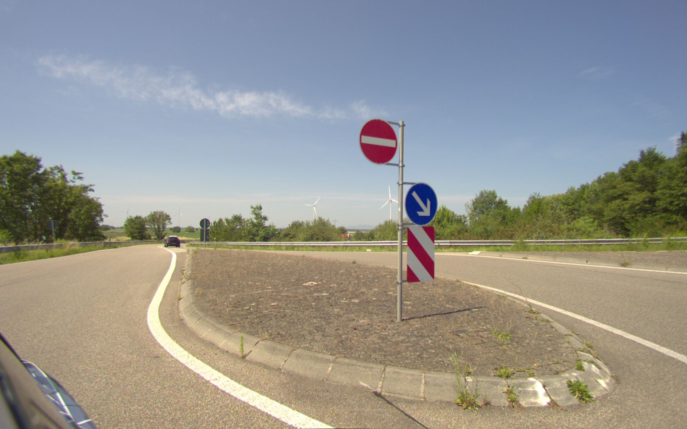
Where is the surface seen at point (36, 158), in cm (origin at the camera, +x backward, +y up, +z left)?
(-3063, 458, 2591)

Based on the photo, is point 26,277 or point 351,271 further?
point 26,277

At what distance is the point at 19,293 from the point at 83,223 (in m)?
52.4

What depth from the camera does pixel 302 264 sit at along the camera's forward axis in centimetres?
1119

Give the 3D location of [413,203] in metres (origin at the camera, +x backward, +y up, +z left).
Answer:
(-4.87, 0.13, -1.02)

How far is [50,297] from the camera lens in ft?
23.8

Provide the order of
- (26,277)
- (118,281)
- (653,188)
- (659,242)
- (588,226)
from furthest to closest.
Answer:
(653,188), (588,226), (659,242), (26,277), (118,281)

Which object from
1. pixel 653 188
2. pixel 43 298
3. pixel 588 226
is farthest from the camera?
pixel 653 188

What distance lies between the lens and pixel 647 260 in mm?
11057

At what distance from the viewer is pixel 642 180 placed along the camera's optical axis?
2920 centimetres

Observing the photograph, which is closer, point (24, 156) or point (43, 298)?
point (43, 298)

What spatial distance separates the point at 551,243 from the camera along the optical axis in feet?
66.9

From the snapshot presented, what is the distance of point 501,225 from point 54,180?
39.8 m

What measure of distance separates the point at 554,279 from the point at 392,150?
649 centimetres

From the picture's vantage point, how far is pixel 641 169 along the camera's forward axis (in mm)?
29020

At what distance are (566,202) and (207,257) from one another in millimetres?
76759

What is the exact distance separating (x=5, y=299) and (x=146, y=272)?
14.4 ft

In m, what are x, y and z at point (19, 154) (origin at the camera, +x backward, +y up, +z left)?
(-29.74, 4.76, 26.53)

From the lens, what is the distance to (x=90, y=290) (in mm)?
8099

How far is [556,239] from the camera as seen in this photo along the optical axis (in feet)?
74.7

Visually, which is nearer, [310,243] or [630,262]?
[630,262]

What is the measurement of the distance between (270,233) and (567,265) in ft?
118

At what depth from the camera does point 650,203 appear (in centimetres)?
2997
